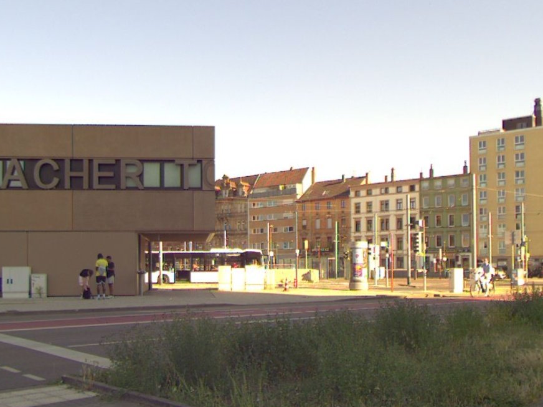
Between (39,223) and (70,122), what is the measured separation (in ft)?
15.0

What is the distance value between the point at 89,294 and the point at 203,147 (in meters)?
8.41

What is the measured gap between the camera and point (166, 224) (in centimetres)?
2775

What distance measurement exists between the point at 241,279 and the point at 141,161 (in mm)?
11415

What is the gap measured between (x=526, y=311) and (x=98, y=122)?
20.2 m

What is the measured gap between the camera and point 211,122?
93.6 ft

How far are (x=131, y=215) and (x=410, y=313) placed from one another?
19.6 m

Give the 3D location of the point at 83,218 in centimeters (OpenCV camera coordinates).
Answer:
(-850, 66, 2727)

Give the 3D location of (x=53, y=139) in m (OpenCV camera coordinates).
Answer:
(-9.82, -2.76, 27.40)

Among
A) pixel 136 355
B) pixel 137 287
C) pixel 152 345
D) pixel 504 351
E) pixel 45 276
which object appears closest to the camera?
pixel 152 345

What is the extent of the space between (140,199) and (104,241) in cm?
246

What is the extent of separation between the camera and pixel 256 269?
36.8m

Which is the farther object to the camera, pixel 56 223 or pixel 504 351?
pixel 56 223

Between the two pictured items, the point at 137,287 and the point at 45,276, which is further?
the point at 137,287

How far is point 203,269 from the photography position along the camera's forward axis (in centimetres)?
5134

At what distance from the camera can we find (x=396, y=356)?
25.9ft

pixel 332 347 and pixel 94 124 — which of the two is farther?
pixel 94 124

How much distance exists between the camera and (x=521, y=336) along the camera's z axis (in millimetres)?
11368

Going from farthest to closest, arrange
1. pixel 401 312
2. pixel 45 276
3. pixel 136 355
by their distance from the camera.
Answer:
pixel 45 276, pixel 401 312, pixel 136 355

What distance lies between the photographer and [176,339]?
693 cm

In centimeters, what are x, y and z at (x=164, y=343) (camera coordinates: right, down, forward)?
(-125, 156, 694)

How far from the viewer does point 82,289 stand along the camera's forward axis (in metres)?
25.4

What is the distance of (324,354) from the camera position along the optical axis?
21.9 feet
